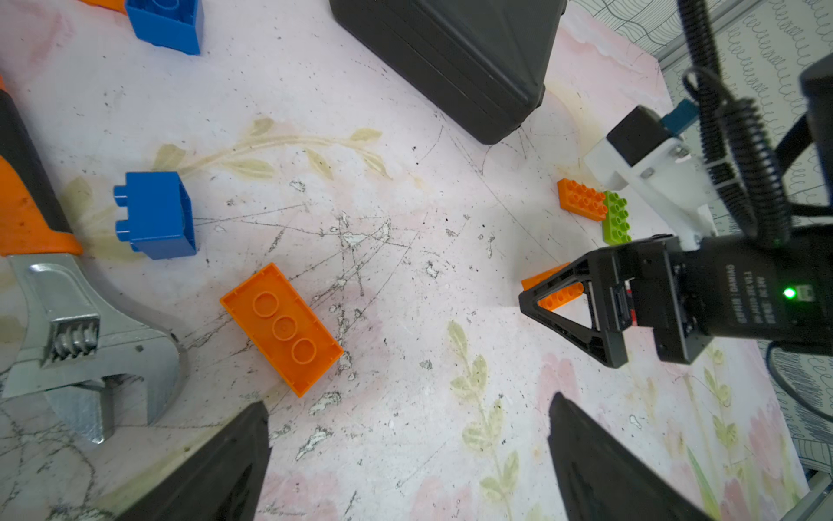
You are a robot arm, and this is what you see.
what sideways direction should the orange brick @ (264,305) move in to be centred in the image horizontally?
right
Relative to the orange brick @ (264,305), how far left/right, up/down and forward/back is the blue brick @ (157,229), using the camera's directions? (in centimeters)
left 3 centimeters, up 4 centimeters, back 3 centimeters
